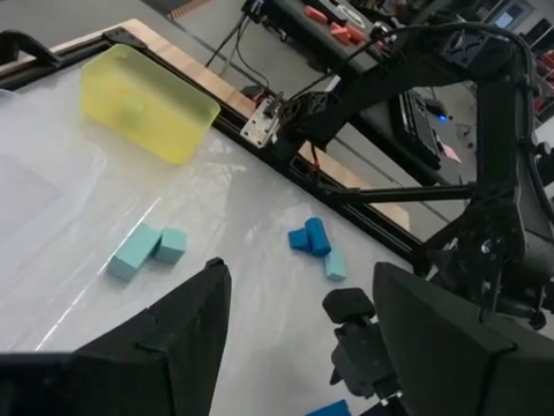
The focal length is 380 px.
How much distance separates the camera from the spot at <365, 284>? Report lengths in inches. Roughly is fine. The spot at <365, 284> sits 25 inches from the camera.
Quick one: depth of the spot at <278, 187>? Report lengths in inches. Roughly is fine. Measured from the camera, the spot at <278, 187> is 27 inches away.
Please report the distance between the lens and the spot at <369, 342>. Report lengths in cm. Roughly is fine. Along the camera's viewing axis, the spot at <369, 342> is 35 centimetres out.
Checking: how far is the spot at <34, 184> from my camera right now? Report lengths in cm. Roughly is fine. From where the picture was taken, the spot at <34, 184> is about 42 centimetres away.
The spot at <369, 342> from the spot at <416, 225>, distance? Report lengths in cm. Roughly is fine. In the real scene, the spot at <369, 342> and the spot at <416, 225> are separated by 57 centimetres, point to point.
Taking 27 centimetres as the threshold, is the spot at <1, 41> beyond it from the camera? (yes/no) Yes
